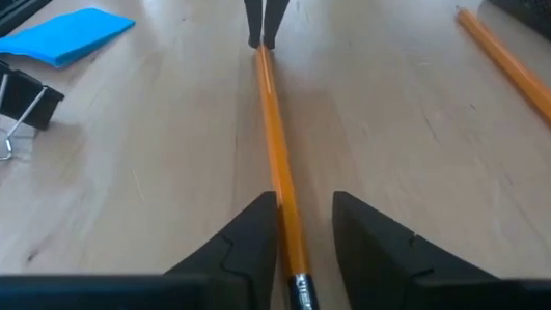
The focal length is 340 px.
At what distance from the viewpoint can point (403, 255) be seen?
2.54 inches

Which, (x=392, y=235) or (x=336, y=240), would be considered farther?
(x=336, y=240)

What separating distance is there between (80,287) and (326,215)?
0.093 meters

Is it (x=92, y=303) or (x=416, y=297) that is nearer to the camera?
(x=92, y=303)

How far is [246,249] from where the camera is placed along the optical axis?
0.066 meters

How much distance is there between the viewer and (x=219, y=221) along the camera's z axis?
0.119 metres

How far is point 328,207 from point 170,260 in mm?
57

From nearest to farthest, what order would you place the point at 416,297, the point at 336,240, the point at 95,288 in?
the point at 95,288, the point at 416,297, the point at 336,240

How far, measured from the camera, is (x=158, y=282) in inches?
1.34

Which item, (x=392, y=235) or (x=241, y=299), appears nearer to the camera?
(x=241, y=299)

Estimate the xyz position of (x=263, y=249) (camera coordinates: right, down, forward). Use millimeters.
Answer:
(-3, 19, 69)

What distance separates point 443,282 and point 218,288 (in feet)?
0.122

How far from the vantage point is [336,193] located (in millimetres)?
104

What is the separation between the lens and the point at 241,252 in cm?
6.5

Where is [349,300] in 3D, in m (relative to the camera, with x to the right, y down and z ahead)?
(0.020, 0.040, 0.091)

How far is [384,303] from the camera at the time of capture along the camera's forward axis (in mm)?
68

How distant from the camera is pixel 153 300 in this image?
0.034 meters

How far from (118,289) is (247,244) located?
36 millimetres

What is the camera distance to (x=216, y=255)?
0.064 metres

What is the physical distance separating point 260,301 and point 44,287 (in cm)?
4.4

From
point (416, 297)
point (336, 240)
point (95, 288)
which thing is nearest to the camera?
point (95, 288)

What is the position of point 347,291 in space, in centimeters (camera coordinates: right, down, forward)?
(1.9, 3.7, 9.0)
